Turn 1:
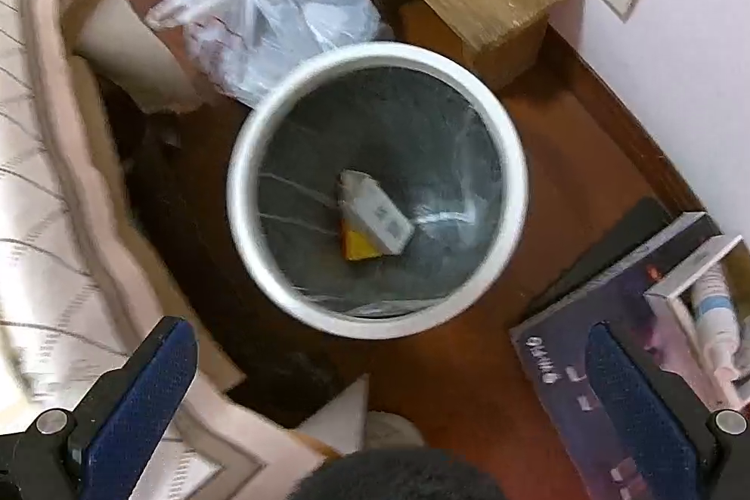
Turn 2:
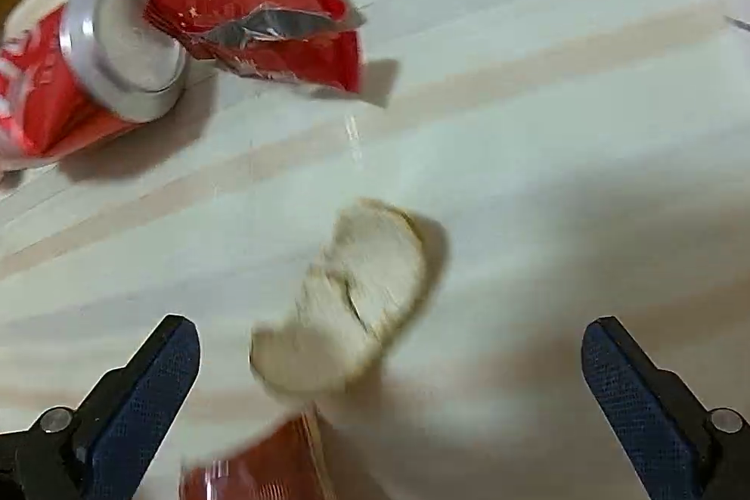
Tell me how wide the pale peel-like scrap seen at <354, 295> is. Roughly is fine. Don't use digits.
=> four centimetres
